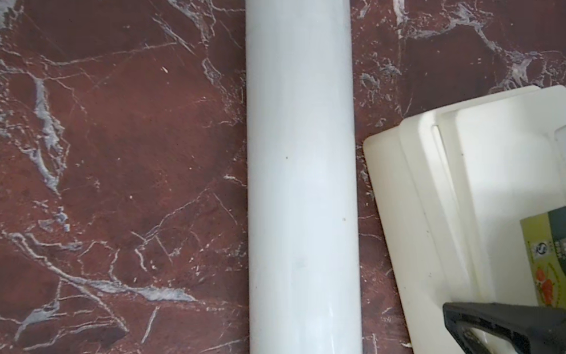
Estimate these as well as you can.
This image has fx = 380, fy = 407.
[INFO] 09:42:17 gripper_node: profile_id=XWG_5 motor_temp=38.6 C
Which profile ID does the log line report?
It reports XWG_5.
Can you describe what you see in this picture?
A long, smooth white cylinder lies on a reddish-brown marbled surface, with white plastic trays, a small green box and a black object to its right.
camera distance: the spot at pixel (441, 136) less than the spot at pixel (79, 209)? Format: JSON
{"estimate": true}
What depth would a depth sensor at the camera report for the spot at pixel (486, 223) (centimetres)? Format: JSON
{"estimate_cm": 19.9}
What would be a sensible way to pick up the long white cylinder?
Grip it gently across its narrow width, and keep it steady so it doesn't roll.
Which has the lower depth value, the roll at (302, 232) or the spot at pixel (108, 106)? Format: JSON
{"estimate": "roll at (302, 232)"}
